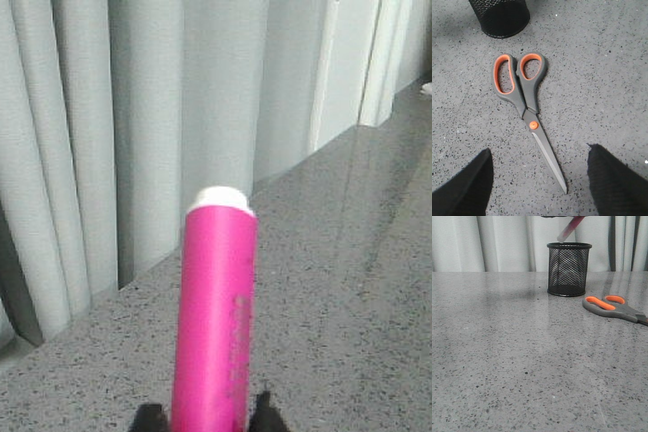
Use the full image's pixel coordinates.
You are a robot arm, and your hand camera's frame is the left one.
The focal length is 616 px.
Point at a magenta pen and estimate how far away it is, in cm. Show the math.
Position in the image: (212, 389)
Edges: (173, 392), (246, 396)
Size in pixels = sqrt((246 - 173)^2 + (396 - 392)^2) = 73 px
Physical size ≈ 1.3 cm
Depth = focal length * physical size / size in pixels = 616 * 1.3 / 73 = 11.0 cm
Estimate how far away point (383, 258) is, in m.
0.487
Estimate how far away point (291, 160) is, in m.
0.647
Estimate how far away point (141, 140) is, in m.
0.447
